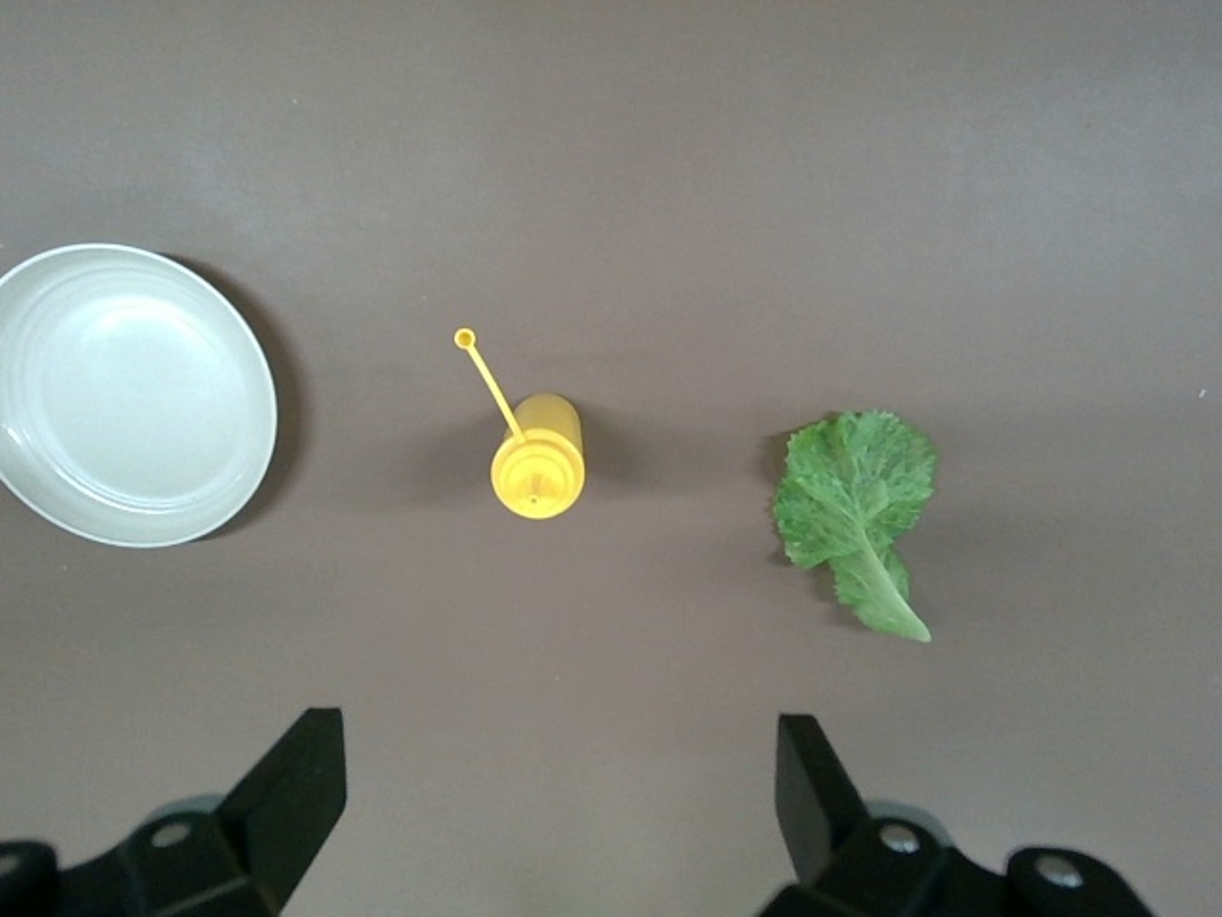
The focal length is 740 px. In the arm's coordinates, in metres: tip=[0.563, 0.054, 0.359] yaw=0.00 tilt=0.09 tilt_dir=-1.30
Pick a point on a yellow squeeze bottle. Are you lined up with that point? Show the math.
Yellow squeeze bottle: pixel (537, 463)
Going straight down, the gripper lands at: (580, 495)
Gap right in the picture ≈ -0.021 m
Gap up in the picture ≈ 0.019 m
Picture right, in the arm's axes = (cos(yaw), sin(yaw)) = (cos(0.00), sin(0.00)) = (1.000, 0.000)
Picture up, in the arm's axes = (-sin(yaw), cos(yaw)) = (0.000, 1.000)
Move = gap right × picture right + gap up × picture up = -0.021 × (1.000, 0.000) + 0.019 × (0.000, 1.000) = (-0.021, 0.019) m
Target = tip + move = (0.563, 0.054) + (-0.021, 0.019) = (0.542, 0.073) m
Length of the move = √((-0.021)² + 0.019²) = 0.028 m
Lined up (within 0.02 m)? 0.028 ≥ 0.02, so no
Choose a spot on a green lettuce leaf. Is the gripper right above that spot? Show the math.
Green lettuce leaf: pixel (854, 488)
Going straight down, the gripper lands at: (580, 495)
Gap right in the picture ≈ 0.186 m
Gap up in the picture ≈ -0.030 m
Picture right, in the arm's axes = (cos(yaw), sin(yaw)) = (cos(0.00), sin(0.00)) = (1.000, 0.000)
Picture up, in the arm's axes = (-sin(yaw), cos(yaw)) = (0.000, 1.000)
Move = gap right × picture right + gap up × picture up = 0.186 × (1.000, 0.000) + (-0.030) × (0.000, 1.000) = (0.186, -0.030) m
Target = tip + move = (0.563, 0.054) + (0.186, -0.030) = (0.749, 0.024) m
Length of the move = √(0.186² + (-0.030)²) = 0.188 m
Lined up (within 0.02 m)? 0.188 ≥ 0.02, so no
